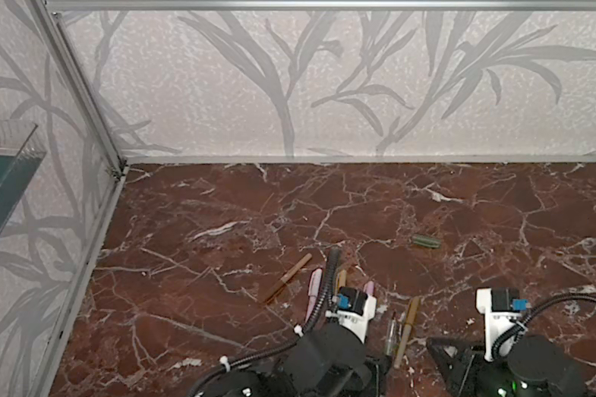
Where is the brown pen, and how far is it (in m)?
(304, 260), 1.071 m
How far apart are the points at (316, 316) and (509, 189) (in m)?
0.735
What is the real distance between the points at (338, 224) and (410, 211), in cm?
15.0
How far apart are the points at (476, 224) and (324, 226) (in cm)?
30.8
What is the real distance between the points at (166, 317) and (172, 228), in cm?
20.9
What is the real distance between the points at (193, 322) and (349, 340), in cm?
48.6
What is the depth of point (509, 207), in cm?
115.9
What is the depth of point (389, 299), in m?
1.018
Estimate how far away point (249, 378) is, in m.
0.581
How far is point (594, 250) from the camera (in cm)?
109.2
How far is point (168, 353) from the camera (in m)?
0.950
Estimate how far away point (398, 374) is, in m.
0.924
